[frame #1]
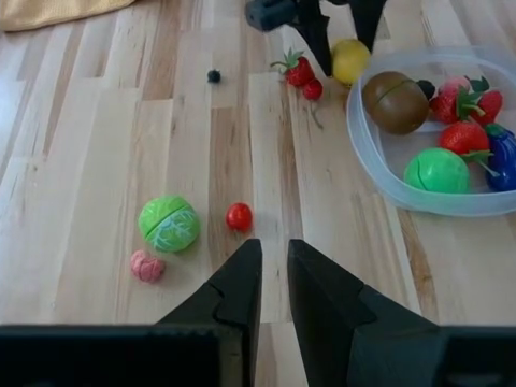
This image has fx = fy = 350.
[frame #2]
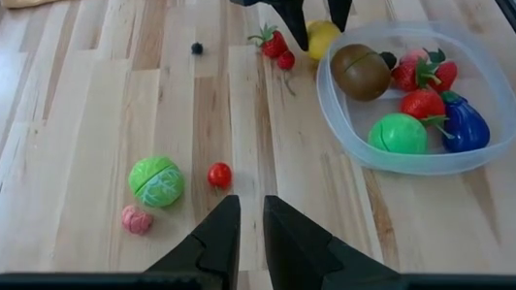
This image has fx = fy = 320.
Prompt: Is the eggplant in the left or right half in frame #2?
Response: right

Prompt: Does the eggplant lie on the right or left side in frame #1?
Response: right

